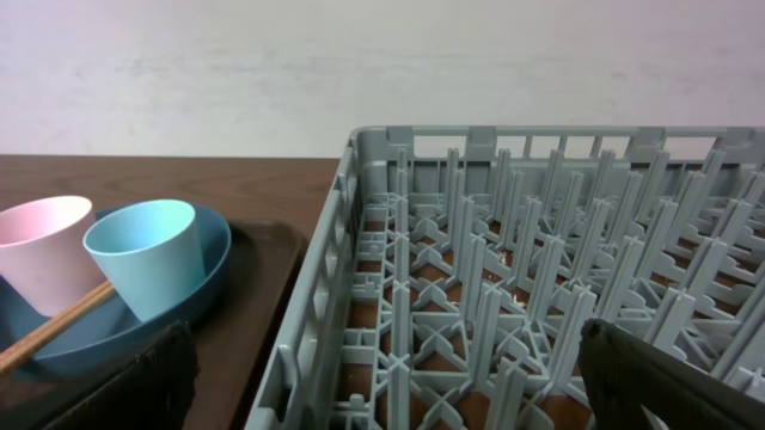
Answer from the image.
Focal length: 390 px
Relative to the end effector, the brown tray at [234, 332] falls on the left.
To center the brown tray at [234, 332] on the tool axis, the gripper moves 4.7 inches to the left and 5.9 inches down.
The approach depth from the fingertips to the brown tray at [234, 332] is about 7.0 inches.
